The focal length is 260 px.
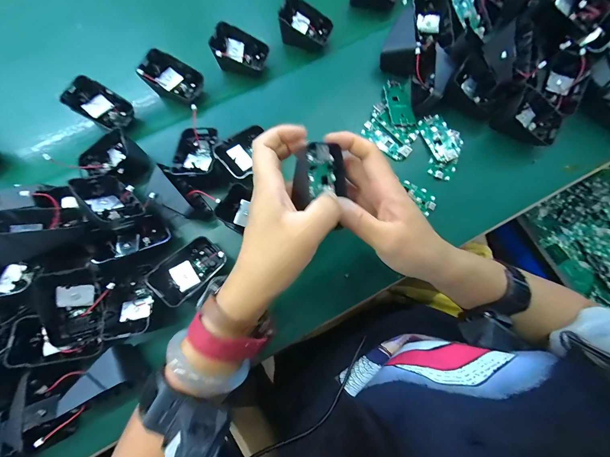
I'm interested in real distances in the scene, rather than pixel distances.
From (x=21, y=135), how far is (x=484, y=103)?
1168mm

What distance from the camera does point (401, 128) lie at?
32.0 centimetres

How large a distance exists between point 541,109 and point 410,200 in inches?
9.51

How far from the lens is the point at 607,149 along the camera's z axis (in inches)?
12.59

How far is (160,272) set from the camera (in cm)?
25.8

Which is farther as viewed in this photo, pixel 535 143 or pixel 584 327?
pixel 535 143

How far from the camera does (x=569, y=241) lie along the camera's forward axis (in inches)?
19.18

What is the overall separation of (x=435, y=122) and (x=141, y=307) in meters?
0.39

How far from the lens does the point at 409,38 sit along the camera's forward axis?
0.30 meters

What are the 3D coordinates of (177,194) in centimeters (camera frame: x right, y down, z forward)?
(-13.0, -3.5, 26.9)

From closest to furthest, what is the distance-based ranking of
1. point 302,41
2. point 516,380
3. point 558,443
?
point 558,443, point 516,380, point 302,41

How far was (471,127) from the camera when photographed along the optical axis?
0.32 metres

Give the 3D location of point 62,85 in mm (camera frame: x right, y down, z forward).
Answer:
(-733, -434, 794)

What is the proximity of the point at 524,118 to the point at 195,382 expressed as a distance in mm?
434

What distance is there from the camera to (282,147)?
0.23 metres

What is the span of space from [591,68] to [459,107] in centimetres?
14.9

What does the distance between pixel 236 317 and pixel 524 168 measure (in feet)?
1.21

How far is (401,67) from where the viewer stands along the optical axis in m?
0.32

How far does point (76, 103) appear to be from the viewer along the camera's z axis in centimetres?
30.9

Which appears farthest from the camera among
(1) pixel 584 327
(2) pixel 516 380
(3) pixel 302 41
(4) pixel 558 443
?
(3) pixel 302 41

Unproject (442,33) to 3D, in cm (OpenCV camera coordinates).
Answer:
(17.5, -24.8, 33.3)

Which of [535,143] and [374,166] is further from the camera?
[535,143]

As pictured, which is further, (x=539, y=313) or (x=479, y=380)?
(x=539, y=313)
